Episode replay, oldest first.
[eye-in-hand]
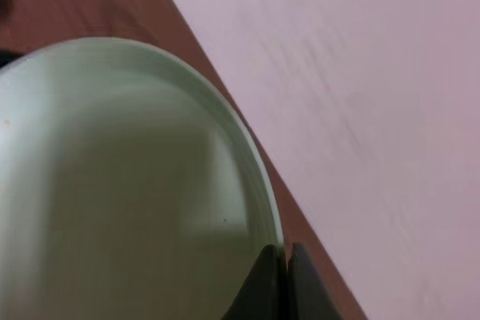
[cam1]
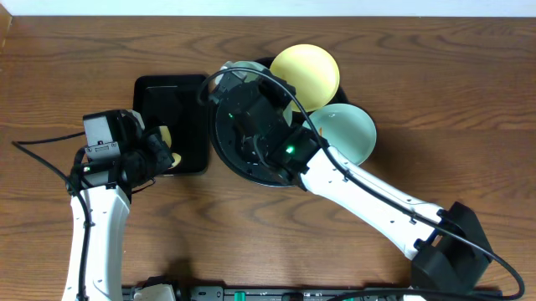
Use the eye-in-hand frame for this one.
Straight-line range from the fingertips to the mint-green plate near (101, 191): 9cm.
